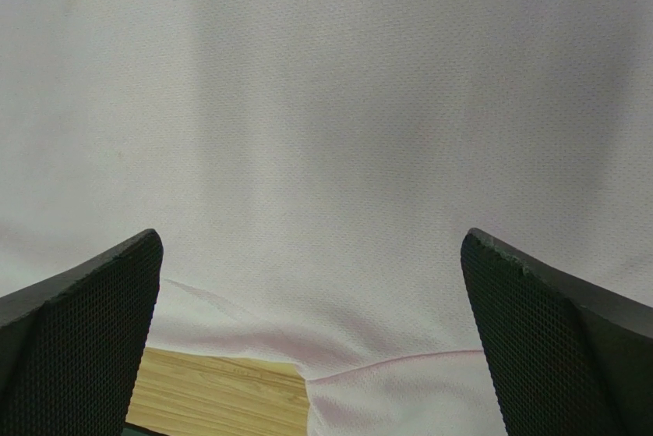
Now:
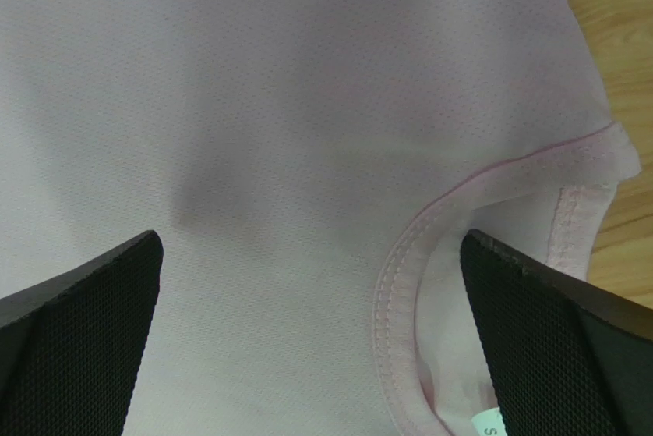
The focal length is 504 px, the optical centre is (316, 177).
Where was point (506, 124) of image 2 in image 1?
out of view
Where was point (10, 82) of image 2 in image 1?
out of view
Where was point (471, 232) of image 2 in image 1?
on the gripper
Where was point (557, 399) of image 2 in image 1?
on the gripper
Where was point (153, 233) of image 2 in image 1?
on the gripper
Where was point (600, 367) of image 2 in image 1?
on the gripper
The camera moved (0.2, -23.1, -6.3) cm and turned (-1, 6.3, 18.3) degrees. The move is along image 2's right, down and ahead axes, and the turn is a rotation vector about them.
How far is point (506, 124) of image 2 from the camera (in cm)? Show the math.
In image 1: out of view, so can't triangulate
Estimated depth ≈ 13.1 cm
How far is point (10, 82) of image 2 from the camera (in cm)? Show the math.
In image 1: out of view, so can't triangulate
Estimated depth ≈ 14.7 cm
